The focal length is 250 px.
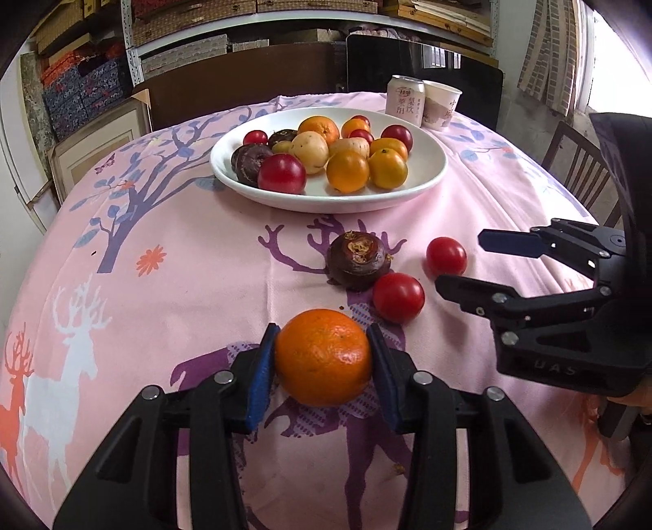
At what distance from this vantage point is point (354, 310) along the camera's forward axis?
150 mm

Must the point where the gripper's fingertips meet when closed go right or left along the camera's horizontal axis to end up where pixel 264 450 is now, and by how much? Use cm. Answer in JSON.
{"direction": "left", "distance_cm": 2.9}

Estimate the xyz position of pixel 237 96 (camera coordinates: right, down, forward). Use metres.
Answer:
(-0.355, -0.721, 0.822)

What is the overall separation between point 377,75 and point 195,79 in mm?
761

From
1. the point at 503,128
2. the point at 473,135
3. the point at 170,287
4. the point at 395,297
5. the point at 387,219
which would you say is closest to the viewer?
the point at 395,297

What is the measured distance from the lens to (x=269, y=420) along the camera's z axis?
111mm

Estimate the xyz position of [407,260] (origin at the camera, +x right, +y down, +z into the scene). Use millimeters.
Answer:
(61, -6, 174)

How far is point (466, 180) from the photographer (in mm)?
252

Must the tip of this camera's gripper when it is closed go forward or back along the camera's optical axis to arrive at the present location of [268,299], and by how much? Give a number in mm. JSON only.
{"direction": "forward", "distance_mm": 23}

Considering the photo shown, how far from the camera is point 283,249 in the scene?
18.0cm

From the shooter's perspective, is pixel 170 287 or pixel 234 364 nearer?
pixel 234 364

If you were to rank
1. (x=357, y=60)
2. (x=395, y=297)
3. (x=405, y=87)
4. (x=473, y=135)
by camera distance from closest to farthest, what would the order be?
(x=395, y=297) → (x=405, y=87) → (x=473, y=135) → (x=357, y=60)

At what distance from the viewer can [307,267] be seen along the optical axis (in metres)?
0.170

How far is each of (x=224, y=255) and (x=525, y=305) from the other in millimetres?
190

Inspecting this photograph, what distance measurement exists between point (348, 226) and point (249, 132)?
17.9 centimetres

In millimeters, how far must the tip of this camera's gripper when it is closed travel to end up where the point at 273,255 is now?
73

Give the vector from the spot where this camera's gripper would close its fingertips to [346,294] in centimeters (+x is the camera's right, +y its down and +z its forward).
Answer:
(1.5, -1.8, 2.6)

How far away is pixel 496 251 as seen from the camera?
16.1 cm

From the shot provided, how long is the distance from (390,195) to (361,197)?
0.072ft

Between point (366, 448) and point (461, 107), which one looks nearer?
point (366, 448)

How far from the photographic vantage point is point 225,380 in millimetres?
74

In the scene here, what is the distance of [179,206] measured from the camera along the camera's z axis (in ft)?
0.718

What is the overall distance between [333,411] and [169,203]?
247 mm

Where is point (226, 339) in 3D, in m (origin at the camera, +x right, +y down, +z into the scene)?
(-0.057, 0.042, 0.139)

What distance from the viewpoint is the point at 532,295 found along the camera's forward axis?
152 millimetres

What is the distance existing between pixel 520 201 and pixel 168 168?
0.460 m

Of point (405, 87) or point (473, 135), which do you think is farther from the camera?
point (473, 135)
